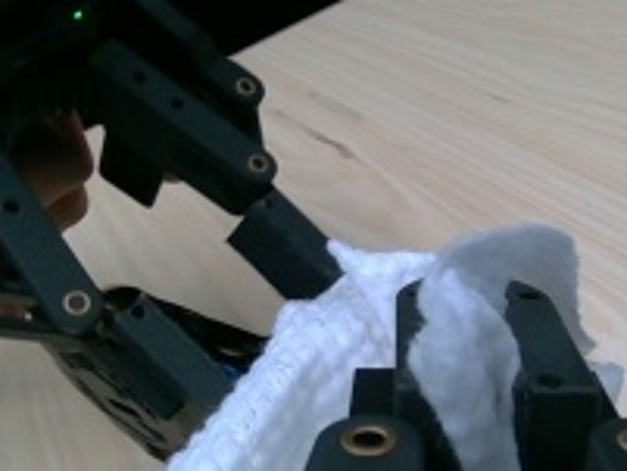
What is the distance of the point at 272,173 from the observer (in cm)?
17.3

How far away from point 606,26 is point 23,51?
1.089 ft

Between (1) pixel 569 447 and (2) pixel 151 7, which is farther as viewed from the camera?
(2) pixel 151 7

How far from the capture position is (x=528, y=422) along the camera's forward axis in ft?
0.23

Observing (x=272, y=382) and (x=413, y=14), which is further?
(x=413, y=14)

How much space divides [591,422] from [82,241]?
1.115 feet

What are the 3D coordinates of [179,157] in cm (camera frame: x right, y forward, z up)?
(-3.3, 17.8, 1.9)

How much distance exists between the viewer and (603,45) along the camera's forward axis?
36.7 cm

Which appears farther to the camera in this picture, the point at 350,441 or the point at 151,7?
the point at 151,7

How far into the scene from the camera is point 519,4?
1.449ft

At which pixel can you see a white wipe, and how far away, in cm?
(425, 335), 8.0 cm

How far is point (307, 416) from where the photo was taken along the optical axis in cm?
9.0

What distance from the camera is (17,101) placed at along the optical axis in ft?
0.54

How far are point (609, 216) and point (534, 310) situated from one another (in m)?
0.19

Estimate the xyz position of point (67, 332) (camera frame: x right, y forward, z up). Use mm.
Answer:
(-48, 140, -19)

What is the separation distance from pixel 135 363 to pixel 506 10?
14.80 inches

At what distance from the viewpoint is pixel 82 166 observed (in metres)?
0.21

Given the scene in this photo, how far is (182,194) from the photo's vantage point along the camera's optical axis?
381mm
